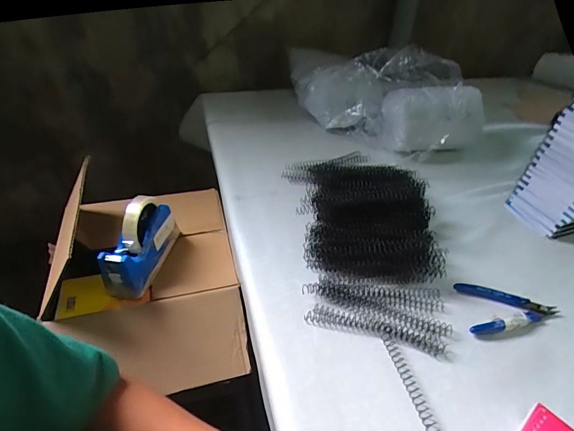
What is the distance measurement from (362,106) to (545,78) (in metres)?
0.85

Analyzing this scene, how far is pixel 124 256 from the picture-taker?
53.6 cm

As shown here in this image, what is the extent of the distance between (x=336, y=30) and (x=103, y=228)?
30.50 inches

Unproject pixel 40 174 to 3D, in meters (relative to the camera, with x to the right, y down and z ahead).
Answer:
(-0.769, -0.128, 1.109)

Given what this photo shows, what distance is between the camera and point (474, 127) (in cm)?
72.6

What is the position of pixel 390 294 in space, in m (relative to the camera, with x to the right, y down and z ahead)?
(0.129, 0.099, 0.447)

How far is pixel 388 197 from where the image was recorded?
51.2 cm

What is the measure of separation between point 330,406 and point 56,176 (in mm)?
1139

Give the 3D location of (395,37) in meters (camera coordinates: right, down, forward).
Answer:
(0.341, -0.557, 1.119)

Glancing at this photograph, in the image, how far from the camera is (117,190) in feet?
3.81

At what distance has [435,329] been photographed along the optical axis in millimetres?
413

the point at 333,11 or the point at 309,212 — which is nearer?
the point at 309,212

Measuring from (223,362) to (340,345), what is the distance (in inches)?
9.72

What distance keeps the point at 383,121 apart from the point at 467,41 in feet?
2.03

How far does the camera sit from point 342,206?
0.50 metres

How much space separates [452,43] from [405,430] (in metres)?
1.11

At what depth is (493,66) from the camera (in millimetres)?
1182

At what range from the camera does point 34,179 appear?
3.662 feet

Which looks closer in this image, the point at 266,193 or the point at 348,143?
the point at 266,193

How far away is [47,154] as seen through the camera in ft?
3.54

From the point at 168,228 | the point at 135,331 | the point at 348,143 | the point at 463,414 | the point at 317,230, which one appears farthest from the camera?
the point at 348,143

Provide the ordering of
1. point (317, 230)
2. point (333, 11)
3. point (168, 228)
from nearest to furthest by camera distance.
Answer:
1. point (317, 230)
2. point (168, 228)
3. point (333, 11)

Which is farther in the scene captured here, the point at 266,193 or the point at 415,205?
the point at 266,193
